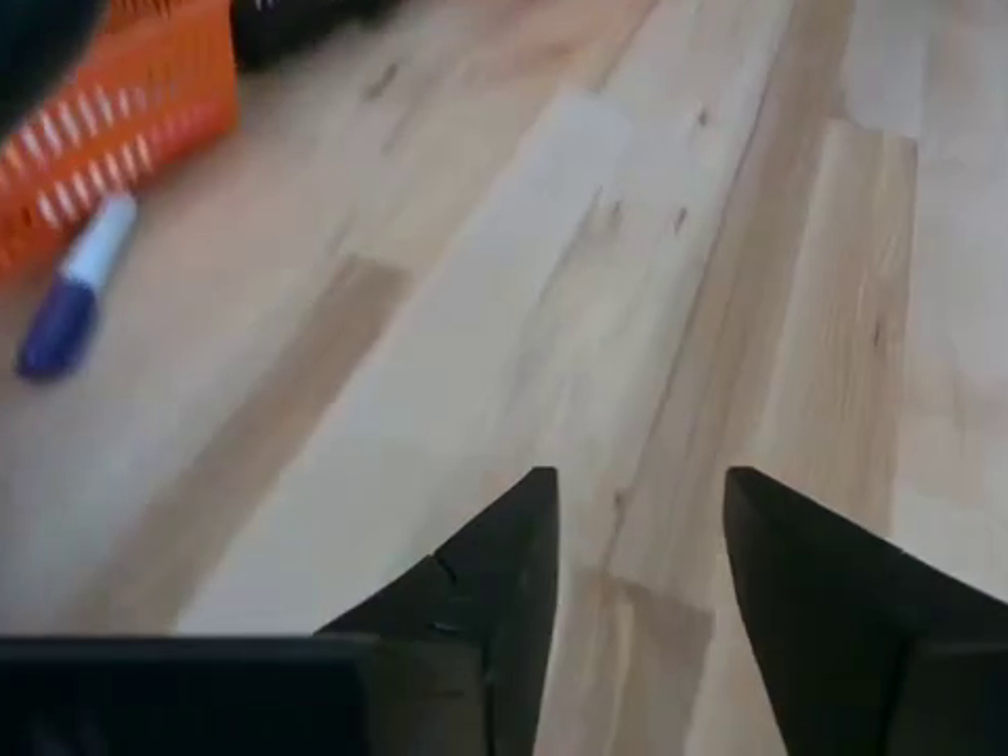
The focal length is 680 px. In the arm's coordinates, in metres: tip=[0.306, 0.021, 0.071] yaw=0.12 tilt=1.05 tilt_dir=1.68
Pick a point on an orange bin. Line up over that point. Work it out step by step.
Orange bin: pixel (55, 127)
Going straight down, the gripper lands at: (616, 669)
Gap right in the image ≈ -0.190 m
Gap up in the image ≈ 0.155 m
Image right, in the arm's axes = (cos(yaw), sin(yaw)) = (cos(0.12), sin(0.12)) = (0.993, 0.120)
Image up, in the arm's axes = (-sin(yaw), cos(yaw)) = (-0.120, 0.993)
Move = gap right × image right + gap up × image up = -0.190 × (0.993, 0.120) + 0.155 × (-0.120, 0.993) = (-0.207, 0.131) m
Goal = tip + move = (0.306, 0.021) + (-0.207, 0.131) = (0.099, 0.152) m
Length of the move = √((-0.207)² + 0.131²) = 0.245 m
Lined up before the move (within 0.02 m)? 0.245 ≥ 0.02, so no
